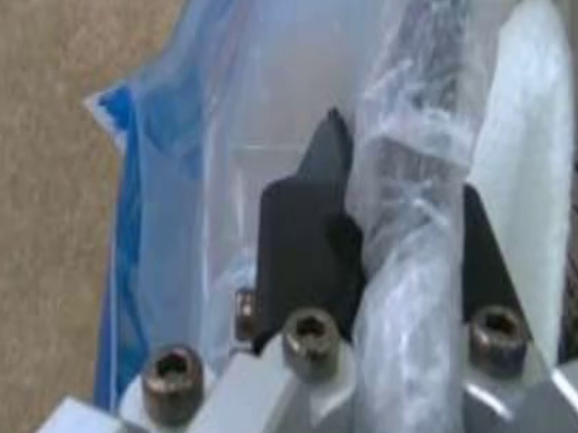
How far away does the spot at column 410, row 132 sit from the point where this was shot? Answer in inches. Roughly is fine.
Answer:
I'd say 4 in.
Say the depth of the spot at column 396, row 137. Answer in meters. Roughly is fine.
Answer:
The depth is 0.11 m.
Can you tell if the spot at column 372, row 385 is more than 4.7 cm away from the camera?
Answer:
yes
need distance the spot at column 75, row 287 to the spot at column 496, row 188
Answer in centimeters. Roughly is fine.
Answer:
About 34 cm, straight-line.
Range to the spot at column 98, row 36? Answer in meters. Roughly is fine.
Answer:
About 0.50 m.
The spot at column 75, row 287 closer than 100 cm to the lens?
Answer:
yes
